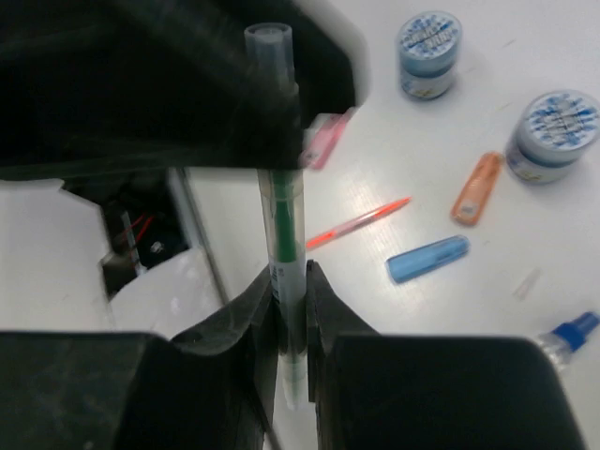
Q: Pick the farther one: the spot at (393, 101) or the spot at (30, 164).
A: The spot at (393, 101).
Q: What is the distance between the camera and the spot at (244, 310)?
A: 9.2 cm.
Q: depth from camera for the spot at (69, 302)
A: 48.4 cm.
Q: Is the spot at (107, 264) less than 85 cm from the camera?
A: Yes.
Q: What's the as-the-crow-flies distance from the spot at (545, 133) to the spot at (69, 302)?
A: 58.2 cm.
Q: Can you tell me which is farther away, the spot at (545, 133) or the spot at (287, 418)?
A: The spot at (287, 418).
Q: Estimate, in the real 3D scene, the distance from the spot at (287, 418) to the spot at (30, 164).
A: 36.0 cm.
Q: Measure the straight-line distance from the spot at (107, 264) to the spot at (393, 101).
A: 42.5 cm.
